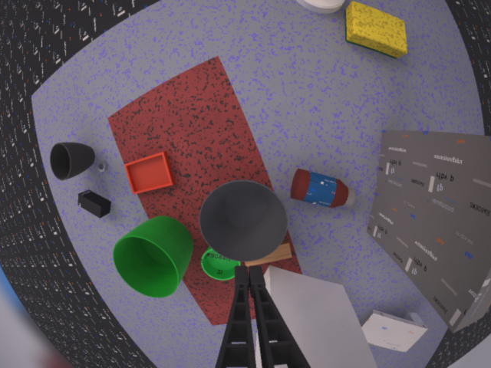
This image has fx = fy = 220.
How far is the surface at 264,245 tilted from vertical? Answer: ~19 deg
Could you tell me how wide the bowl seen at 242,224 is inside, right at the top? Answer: ~11.6 cm
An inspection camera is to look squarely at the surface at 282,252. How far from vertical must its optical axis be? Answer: ~0 deg
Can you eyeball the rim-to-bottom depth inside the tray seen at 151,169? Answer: ~0.9 cm
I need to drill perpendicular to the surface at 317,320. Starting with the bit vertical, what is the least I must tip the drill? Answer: ~90 deg
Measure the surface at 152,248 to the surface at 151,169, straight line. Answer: ~14.8 cm
